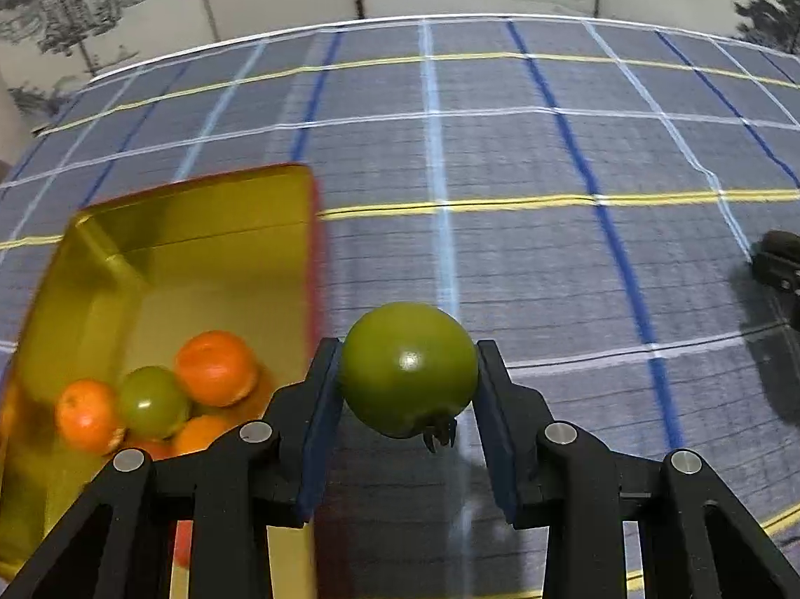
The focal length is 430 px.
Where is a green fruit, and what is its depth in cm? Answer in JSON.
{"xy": [409, 363], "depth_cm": 9.7}
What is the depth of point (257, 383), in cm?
19.8
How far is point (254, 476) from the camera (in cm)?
6.5
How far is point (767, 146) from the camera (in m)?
0.29
